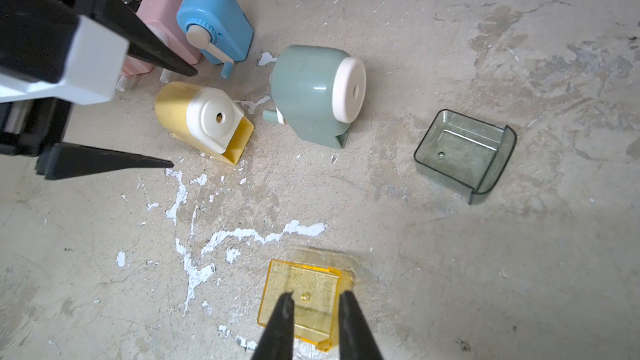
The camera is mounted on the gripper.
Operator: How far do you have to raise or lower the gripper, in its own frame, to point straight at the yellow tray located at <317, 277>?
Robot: down: 0.105 m
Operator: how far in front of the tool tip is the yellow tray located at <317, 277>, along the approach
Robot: 0.100 m
